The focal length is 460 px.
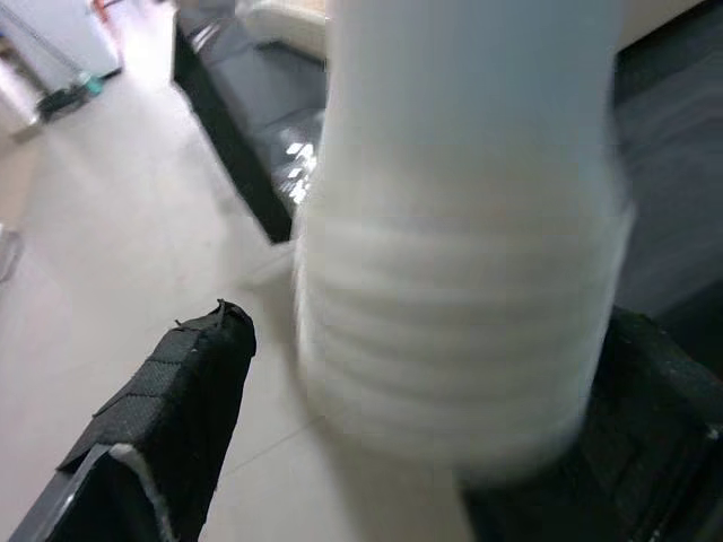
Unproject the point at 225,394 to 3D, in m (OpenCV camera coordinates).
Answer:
(-0.025, 0.022, 0.082)

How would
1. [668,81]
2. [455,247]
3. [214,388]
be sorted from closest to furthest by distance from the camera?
[455,247] → [214,388] → [668,81]

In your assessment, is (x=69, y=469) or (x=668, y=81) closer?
(x=69, y=469)

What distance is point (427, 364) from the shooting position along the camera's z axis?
0.069 meters

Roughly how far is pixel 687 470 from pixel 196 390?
2.80 inches

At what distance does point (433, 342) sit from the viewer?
65 millimetres

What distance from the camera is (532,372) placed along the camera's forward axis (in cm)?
6.4

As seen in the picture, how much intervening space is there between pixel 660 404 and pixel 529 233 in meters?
0.036

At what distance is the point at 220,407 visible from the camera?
3.15 inches

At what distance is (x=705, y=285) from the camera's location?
0.502 feet

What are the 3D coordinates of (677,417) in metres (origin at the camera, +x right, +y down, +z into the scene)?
(0.043, 0.020, 0.064)

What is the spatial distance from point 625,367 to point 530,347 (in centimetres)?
2.4

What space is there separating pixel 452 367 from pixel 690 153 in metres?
0.199

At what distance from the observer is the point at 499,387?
0.064m

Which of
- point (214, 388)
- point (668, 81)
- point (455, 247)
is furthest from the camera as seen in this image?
point (668, 81)

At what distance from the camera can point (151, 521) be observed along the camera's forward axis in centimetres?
6.3

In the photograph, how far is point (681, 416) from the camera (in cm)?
6.3

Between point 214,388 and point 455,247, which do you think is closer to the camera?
point 455,247

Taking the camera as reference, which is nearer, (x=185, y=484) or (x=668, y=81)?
(x=185, y=484)

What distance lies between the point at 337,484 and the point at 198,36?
797 millimetres

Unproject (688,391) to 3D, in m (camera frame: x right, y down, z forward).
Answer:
(0.045, 0.016, 0.063)

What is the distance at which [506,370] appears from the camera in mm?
63

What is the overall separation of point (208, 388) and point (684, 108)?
0.833 feet
